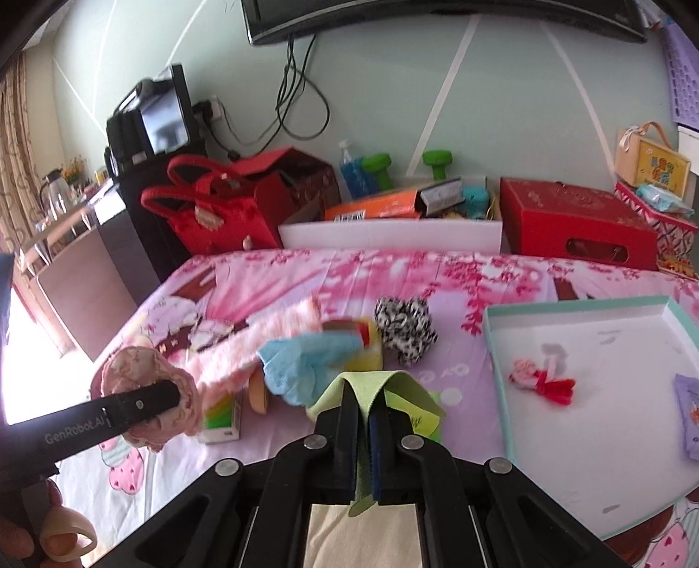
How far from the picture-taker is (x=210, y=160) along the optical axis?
0.448 m

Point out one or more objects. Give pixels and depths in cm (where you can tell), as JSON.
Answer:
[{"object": "teal-rimmed tray", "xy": [493, 355], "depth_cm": 21.3}, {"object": "cartoon-print bed", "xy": [271, 281], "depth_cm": 43.6}, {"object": "lime-green cloth", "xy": [370, 388], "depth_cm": 10.2}, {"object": "black-and-white scrunchie", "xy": [405, 330], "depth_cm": 24.6}, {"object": "light-blue cloth", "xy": [303, 360]}]

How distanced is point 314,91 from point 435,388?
753mm

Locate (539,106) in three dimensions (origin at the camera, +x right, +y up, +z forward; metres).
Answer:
(0.440, 0.440, 0.468)

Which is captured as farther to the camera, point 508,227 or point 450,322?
point 508,227

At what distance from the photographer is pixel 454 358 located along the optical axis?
25.1 cm

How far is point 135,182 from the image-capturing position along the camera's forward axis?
1.728 ft

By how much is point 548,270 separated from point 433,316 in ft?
0.631

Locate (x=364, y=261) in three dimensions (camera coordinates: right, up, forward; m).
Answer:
(0.023, 0.035, 0.433)

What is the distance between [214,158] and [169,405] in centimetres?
91.9

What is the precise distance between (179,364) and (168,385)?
197 mm

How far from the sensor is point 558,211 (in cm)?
39.4

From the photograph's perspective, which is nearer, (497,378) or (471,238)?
(497,378)

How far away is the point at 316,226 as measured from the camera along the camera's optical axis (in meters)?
0.512

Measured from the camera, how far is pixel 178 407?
0.144m

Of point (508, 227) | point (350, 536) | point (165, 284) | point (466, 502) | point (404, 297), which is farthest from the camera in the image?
point (508, 227)

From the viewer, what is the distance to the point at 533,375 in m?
0.191

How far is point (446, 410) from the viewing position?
20.7 centimetres
